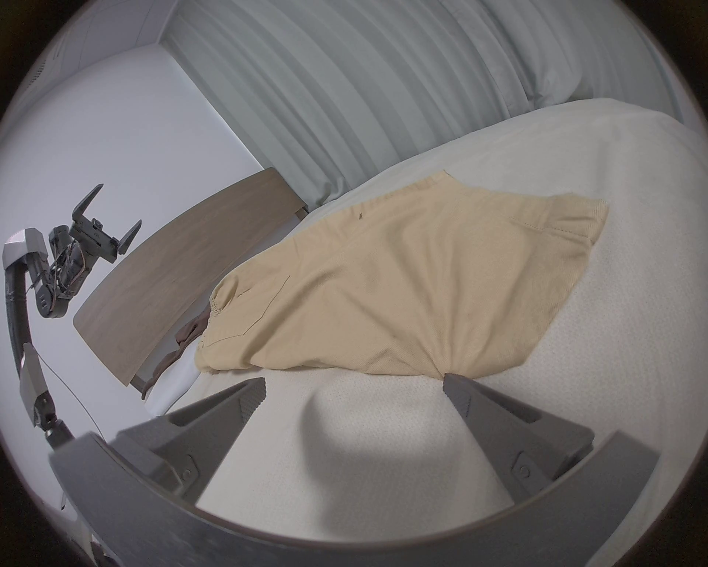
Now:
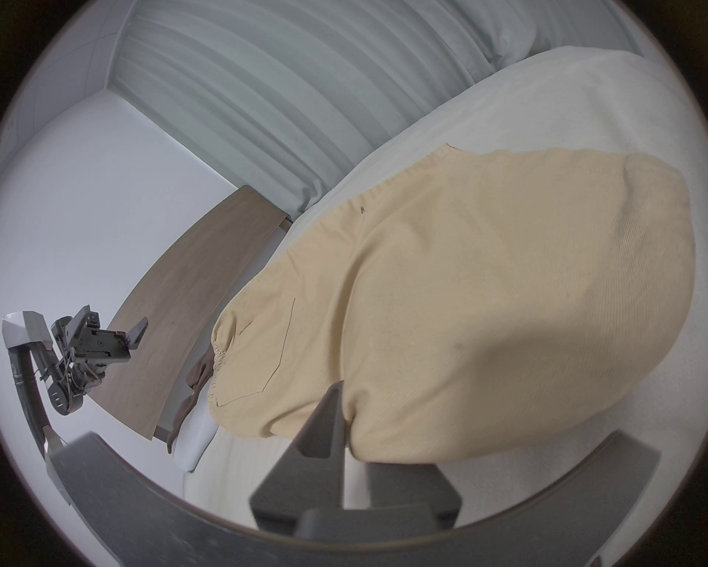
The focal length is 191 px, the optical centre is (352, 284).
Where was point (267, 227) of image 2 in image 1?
[283, 212]
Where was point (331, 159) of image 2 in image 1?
[358, 161]
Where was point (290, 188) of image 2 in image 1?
[313, 180]
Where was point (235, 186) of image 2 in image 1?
[261, 166]
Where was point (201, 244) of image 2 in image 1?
[217, 214]
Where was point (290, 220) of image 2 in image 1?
[306, 210]
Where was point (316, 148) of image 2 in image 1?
[346, 148]
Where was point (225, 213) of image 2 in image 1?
[246, 190]
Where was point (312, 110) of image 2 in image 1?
[350, 111]
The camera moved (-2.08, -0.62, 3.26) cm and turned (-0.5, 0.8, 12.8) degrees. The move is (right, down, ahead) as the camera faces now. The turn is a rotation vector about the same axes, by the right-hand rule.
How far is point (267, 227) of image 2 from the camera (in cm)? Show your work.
In image 1: (283, 212)
Lens distortion: small
Without the rotation = (283, 212) rotated by (0.5, -0.8, -12.8) degrees = (265, 227)
Parallax in x = 265 - 267 = -2 px, too small to triangulate
Depth by eye ≈ 117.8 cm
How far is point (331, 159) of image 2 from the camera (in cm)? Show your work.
In image 1: (358, 161)
Lens distortion: too large to triangulate
Depth by eye ≈ 100.6 cm
